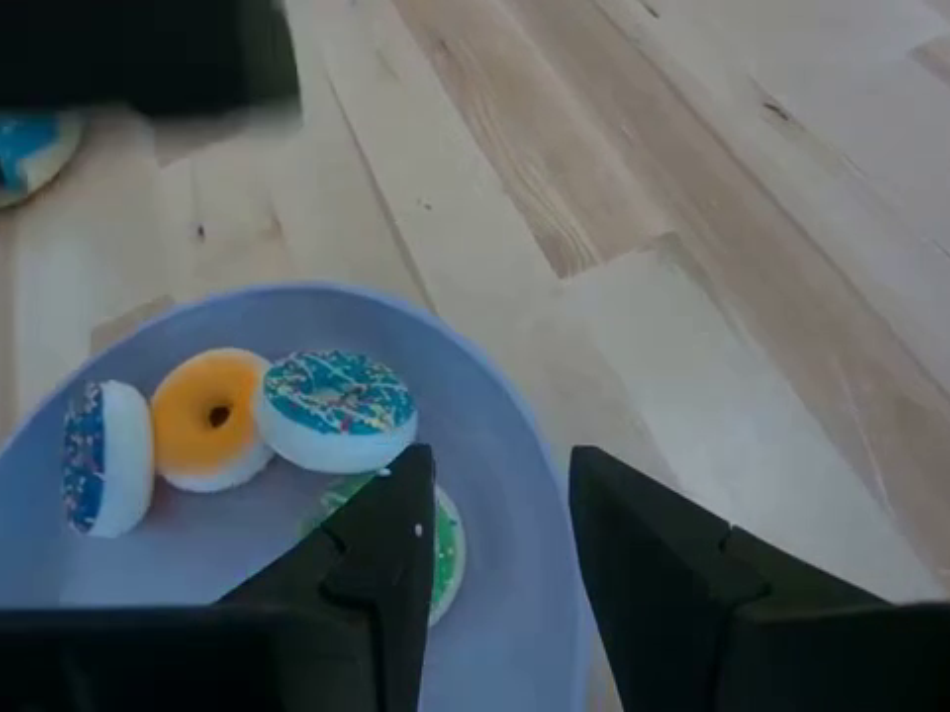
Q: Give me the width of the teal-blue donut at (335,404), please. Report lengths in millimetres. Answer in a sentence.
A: The real width of the teal-blue donut at (335,404) is roughly 45 mm.
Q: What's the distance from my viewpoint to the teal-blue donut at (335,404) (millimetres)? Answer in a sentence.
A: Relative to the camera, the teal-blue donut at (335,404) sits at a depth of 183 mm.
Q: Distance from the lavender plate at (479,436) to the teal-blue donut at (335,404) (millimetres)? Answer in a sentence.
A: In the real scene, the teal-blue donut at (335,404) and the lavender plate are separated by 44 mm, point to point.
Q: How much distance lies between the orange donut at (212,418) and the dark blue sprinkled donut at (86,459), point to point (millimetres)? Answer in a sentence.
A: A string stretched from the orange donut at (212,418) to the dark blue sprinkled donut at (86,459) would measure 39 mm.
